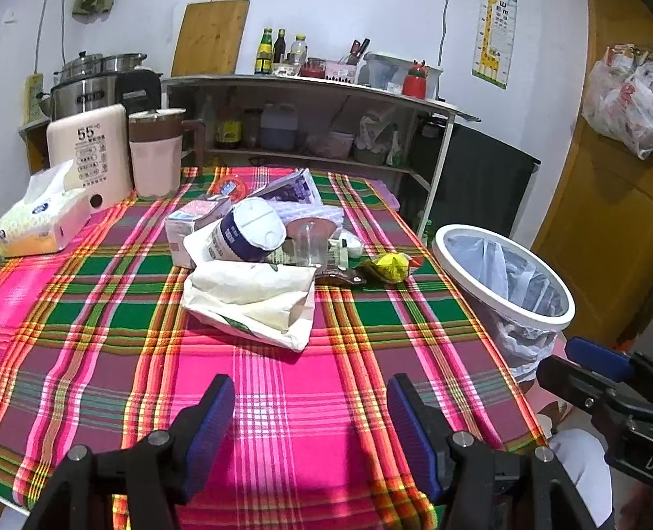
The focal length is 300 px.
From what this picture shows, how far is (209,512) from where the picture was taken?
9.9 cm

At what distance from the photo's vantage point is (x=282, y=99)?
46.23 inches

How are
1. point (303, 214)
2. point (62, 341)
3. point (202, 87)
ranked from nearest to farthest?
point (62, 341), point (303, 214), point (202, 87)

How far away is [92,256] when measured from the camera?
25.7 cm

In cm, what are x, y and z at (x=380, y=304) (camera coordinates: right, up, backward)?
(4.9, -3.5, -26.5)

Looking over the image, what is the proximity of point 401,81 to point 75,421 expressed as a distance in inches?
52.34

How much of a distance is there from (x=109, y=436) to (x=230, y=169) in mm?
483

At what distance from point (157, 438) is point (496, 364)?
255mm

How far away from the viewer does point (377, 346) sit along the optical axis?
0.220m

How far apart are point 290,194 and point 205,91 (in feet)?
3.600

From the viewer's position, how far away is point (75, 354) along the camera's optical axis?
156mm

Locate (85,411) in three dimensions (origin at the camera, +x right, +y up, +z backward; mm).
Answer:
(-151, -87, -124)

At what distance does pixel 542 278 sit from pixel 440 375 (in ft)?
1.168

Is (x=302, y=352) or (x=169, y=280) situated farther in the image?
(x=169, y=280)

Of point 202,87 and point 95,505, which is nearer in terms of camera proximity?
point 95,505

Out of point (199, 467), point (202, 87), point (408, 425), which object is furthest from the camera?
point (202, 87)

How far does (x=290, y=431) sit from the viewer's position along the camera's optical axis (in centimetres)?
15.0

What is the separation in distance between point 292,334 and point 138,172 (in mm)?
356

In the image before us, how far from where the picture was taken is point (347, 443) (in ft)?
0.489

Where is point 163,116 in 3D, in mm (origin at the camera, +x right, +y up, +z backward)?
(-222, 218, -338)

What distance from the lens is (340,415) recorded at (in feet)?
0.541

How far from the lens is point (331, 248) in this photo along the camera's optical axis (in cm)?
29.5
